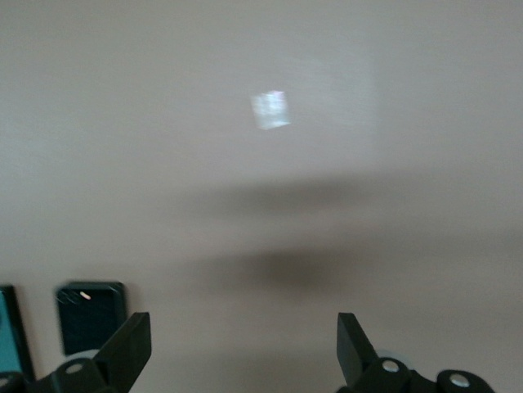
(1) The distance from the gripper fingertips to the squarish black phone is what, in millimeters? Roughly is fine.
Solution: About 252 millimetres
